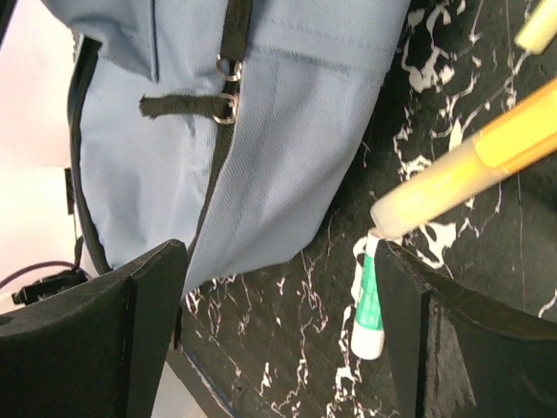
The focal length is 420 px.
The bag at (233, 64) is located 75 mm from the end effector's fingertips.
